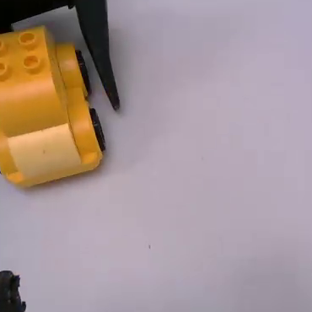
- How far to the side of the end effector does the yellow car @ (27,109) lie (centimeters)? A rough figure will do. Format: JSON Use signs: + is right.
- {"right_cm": -7}
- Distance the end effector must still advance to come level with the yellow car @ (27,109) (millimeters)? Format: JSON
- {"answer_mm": 88}
